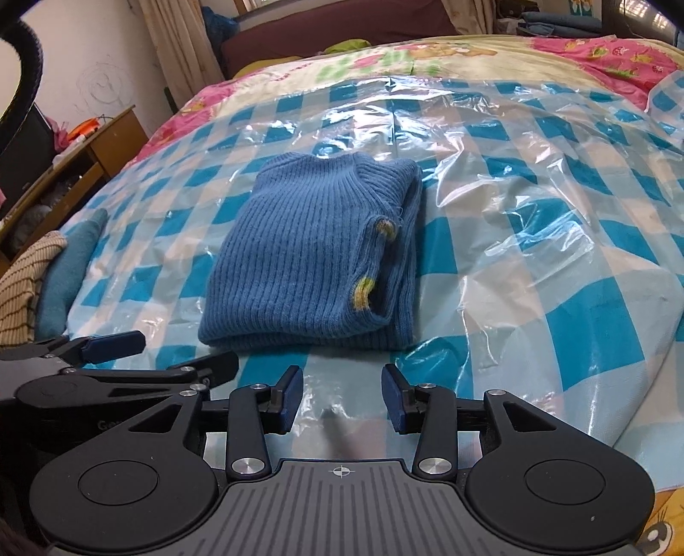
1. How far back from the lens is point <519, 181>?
10.4 inches
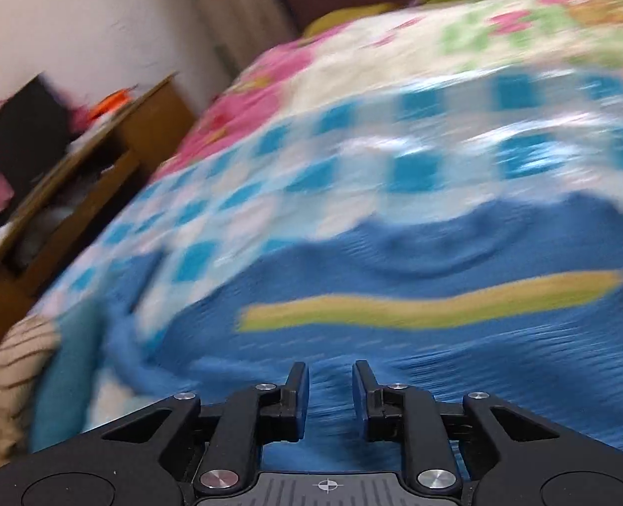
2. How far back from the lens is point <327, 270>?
11.7 inches
